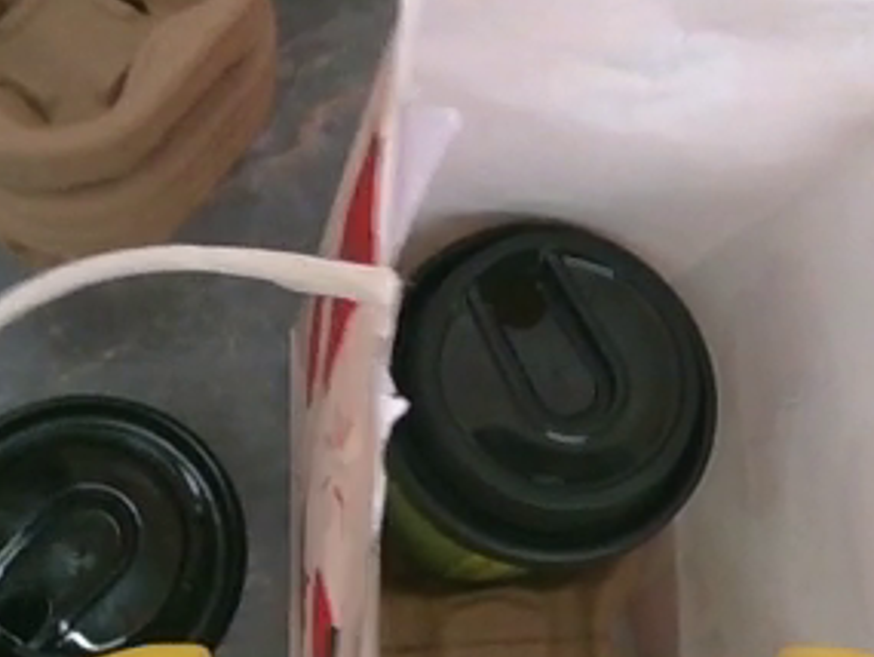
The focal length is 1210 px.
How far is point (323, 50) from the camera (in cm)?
45.5
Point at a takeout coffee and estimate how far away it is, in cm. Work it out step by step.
Position in the image: (550, 394)
Edges: (552, 222), (552, 575)
Apparent size = 575 − 222 = 353 px
Real size ≈ 8.6 cm
Distance from the camera = focal length × real size ÷ apparent size = 1210 × 8.6 ÷ 353 = 29.5 cm
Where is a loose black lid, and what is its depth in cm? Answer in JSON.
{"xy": [78, 541], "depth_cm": 33.8}
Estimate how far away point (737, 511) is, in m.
0.324
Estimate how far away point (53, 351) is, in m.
0.398
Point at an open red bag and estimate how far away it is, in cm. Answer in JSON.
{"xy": [860, 225], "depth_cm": 26.0}
